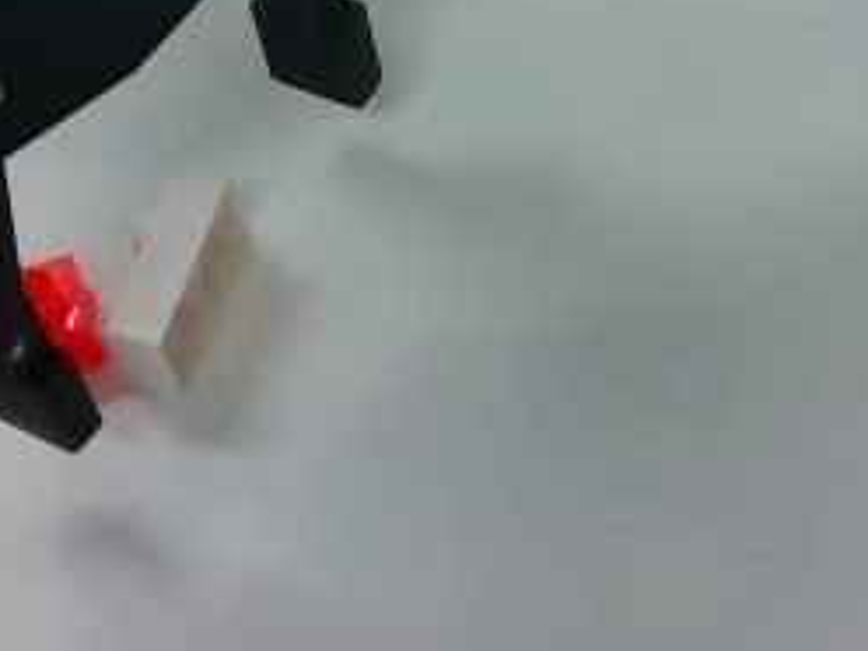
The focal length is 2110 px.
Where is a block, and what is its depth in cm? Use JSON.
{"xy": [75, 313], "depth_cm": 32.8}
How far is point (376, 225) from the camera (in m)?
0.340
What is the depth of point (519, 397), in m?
0.317
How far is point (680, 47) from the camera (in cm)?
35.4
